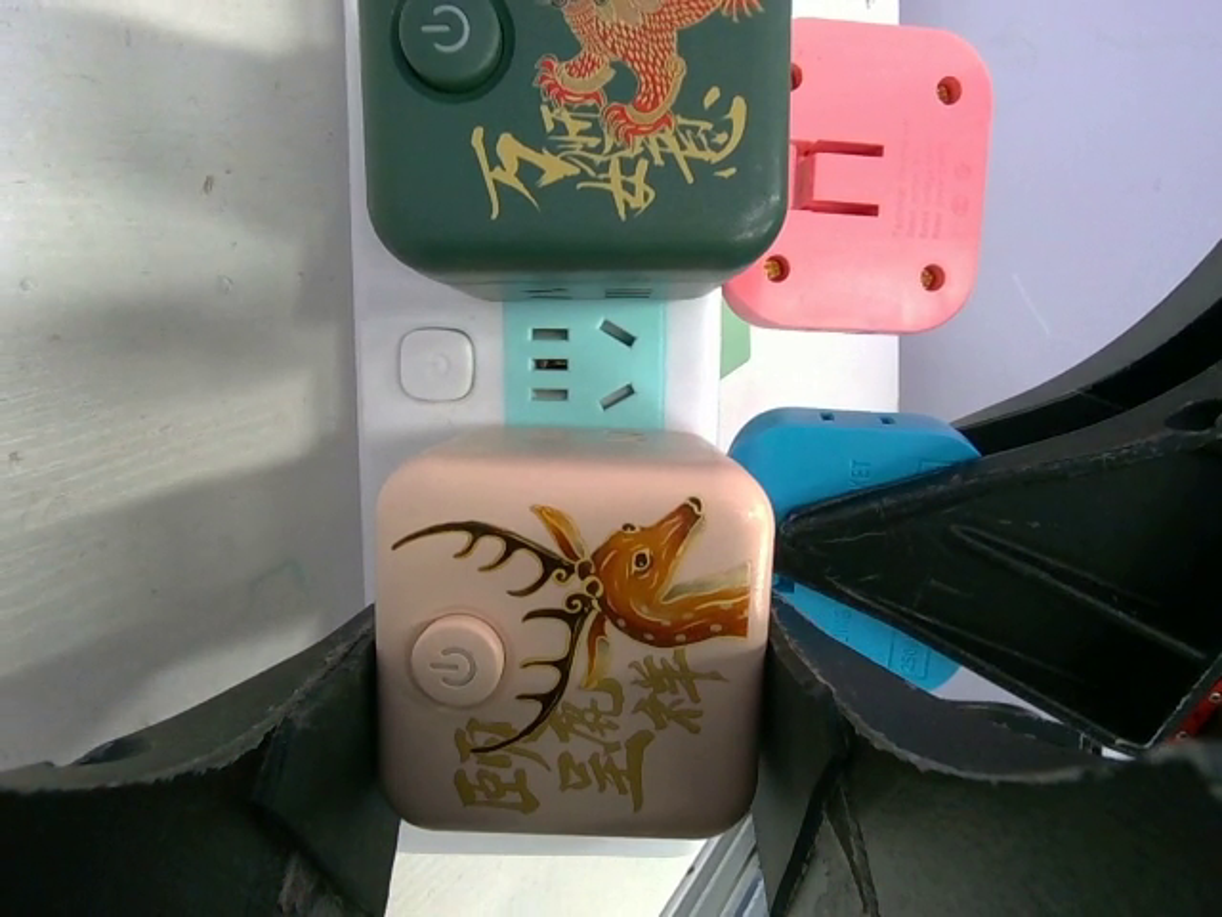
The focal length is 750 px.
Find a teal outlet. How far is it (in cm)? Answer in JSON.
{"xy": [583, 362], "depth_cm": 14.4}
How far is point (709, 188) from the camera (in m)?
0.095
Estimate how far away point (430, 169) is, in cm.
9.3
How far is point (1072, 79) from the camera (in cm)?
54.3
